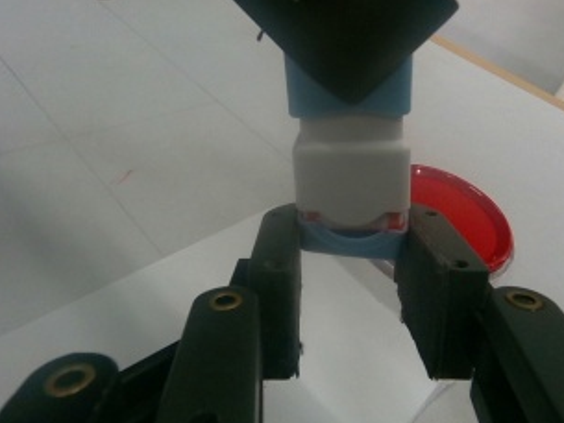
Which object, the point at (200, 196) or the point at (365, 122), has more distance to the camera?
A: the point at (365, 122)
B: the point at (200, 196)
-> B
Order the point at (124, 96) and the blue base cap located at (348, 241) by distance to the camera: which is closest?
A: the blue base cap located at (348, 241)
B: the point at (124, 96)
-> A
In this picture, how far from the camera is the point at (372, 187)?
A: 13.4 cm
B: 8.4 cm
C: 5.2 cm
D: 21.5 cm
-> B
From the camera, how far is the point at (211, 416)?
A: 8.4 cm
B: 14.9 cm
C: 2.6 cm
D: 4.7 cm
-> D
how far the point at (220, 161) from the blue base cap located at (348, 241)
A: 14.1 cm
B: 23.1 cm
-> A
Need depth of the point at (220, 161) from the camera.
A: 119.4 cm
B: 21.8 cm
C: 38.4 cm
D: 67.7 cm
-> B
